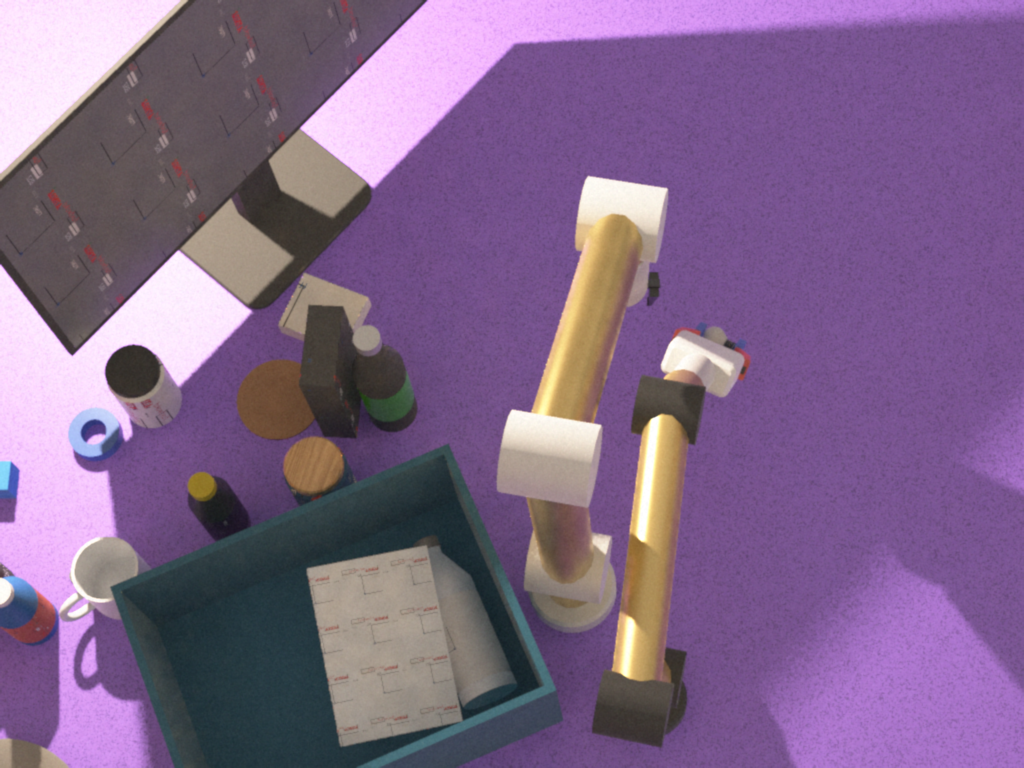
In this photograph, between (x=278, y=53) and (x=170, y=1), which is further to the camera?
(x=170, y=1)

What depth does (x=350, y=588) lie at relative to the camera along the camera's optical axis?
2.196m

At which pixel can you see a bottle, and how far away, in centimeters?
[383, 382], 221.7 centimeters

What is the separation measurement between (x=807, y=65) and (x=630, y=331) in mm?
426

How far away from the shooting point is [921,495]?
2285mm

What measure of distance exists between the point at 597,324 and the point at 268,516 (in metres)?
0.615

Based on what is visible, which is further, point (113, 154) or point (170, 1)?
point (170, 1)

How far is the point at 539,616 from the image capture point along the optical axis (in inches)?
88.66

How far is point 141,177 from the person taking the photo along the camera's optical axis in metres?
2.148

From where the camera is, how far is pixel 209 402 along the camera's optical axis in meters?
2.388

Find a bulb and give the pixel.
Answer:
(718, 337)

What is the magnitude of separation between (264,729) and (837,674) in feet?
2.144

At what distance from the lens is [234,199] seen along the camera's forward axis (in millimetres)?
2413

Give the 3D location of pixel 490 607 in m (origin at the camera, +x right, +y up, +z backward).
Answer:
(-0.025, -0.258, -2.271)

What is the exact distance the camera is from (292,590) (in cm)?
229.5

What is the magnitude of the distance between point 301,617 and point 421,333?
0.378 m

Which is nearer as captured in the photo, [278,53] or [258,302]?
[278,53]

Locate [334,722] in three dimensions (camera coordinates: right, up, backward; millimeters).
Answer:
(-202, -385, -2237)

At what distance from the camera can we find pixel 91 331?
7.487 feet
